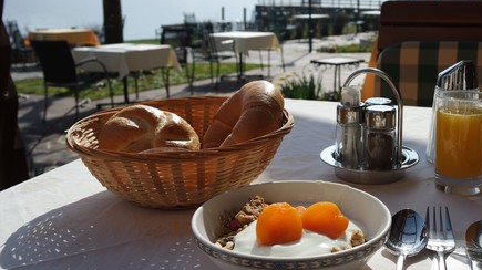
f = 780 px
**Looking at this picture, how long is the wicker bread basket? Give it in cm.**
21.2cm

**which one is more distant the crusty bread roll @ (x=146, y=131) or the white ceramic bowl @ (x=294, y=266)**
The crusty bread roll

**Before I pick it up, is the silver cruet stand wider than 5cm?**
Yes

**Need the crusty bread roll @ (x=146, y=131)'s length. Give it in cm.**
10.4cm

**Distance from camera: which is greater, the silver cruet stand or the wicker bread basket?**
The silver cruet stand

